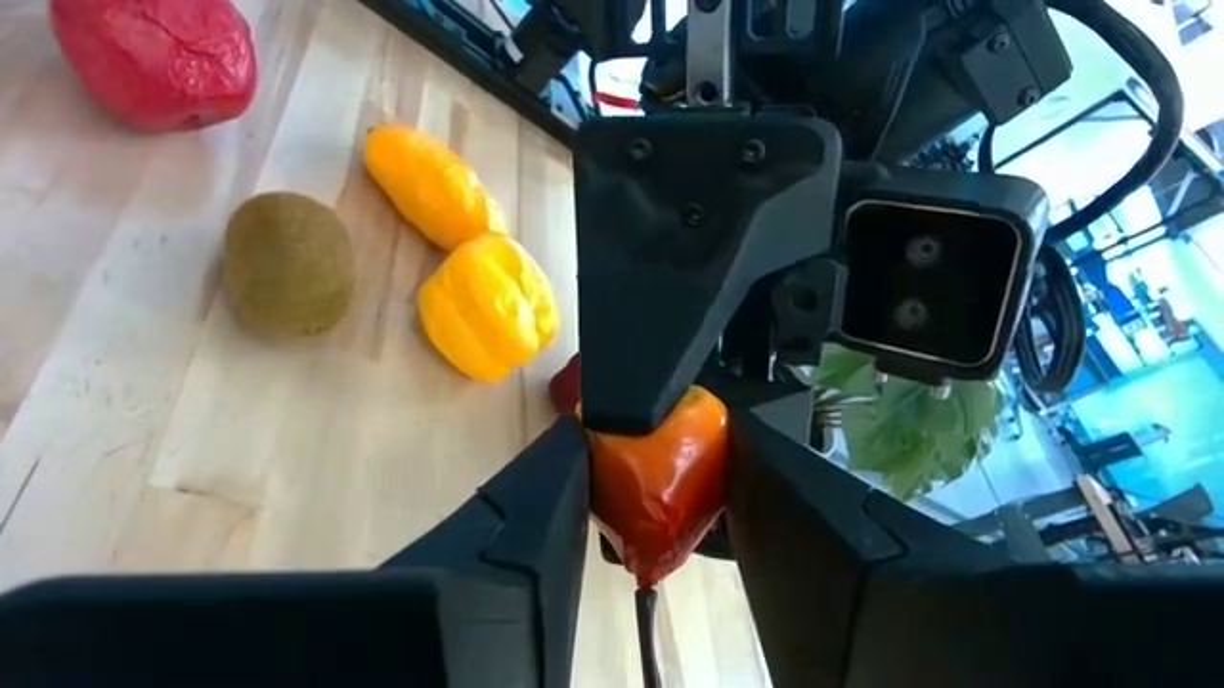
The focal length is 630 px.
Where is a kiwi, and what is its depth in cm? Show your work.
Pixel: (287, 274)
Edge pixels: (287, 192), (287, 335)
Apparent size = 335 - 192 = 143 px
Physical size ≈ 6.9 cm
Distance from the camera = focal length × physical size / apparent size = 630 × 6.9 / 143 = 30.4 cm
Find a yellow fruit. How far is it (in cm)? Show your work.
Pixel: (423, 174)
Edge pixels: (398, 211), (463, 161)
Apparent size = √((463 - 398)² + (211 - 161)²) = 82 px
Physical size ≈ 5.3 cm
Distance from the camera = focal length × physical size / apparent size = 630 × 5.3 / 82 = 40.7 cm
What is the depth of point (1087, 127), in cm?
356.8
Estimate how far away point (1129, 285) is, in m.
3.85
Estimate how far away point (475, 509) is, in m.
0.07
